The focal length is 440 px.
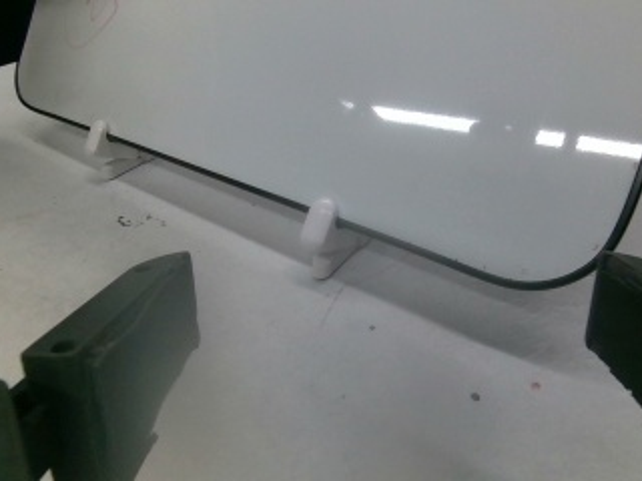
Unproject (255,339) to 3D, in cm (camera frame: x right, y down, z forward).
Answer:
(-2.5, 3.9, 17.5)

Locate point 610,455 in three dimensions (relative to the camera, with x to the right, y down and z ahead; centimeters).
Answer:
(8.8, 6.6, 12.6)

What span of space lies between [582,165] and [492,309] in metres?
0.066

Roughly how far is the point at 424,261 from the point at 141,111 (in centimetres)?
17.8

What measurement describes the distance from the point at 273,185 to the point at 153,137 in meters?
0.089

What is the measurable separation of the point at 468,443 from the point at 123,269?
16.9cm

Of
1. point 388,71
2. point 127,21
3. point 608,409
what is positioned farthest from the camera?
point 127,21

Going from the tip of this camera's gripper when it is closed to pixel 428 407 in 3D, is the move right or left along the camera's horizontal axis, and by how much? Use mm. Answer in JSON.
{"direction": "right", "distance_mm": 19}

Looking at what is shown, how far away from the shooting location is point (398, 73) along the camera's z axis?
17.0 cm

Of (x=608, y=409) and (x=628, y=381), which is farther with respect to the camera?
(x=608, y=409)

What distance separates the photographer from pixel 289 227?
0.745ft

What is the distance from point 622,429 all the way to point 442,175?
0.103 meters

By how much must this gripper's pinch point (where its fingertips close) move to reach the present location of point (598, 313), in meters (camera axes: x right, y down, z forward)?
(0.041, 0.009, -0.025)

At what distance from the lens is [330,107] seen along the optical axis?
18.6cm

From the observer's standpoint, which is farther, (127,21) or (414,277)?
(127,21)

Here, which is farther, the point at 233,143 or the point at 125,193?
the point at 125,193

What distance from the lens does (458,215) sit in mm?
157

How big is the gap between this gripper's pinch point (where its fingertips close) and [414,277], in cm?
8.4

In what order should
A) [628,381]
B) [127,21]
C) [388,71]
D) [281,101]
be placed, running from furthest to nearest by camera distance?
1. [127,21]
2. [281,101]
3. [388,71]
4. [628,381]

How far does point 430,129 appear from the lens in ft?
0.534

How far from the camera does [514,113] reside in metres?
0.148

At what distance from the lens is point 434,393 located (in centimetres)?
14.8

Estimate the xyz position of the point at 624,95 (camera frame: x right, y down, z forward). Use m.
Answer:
(0.097, -0.046, 0.131)

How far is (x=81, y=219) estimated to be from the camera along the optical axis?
0.252 meters

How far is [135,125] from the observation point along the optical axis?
0.255m

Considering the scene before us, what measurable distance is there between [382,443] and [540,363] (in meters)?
0.065

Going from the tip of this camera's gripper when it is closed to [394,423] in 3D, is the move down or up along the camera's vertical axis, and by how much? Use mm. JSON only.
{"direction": "down", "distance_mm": 54}
